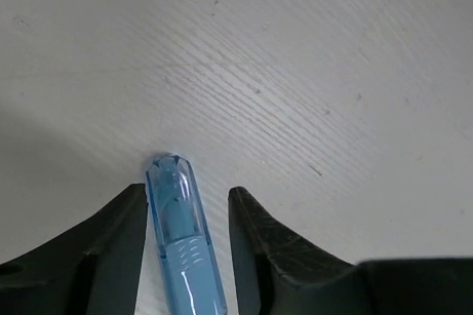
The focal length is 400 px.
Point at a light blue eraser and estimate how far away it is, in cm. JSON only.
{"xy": [189, 264], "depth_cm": 18.2}
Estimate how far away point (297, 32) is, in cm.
19.4
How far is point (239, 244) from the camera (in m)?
0.107
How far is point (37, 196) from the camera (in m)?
0.170
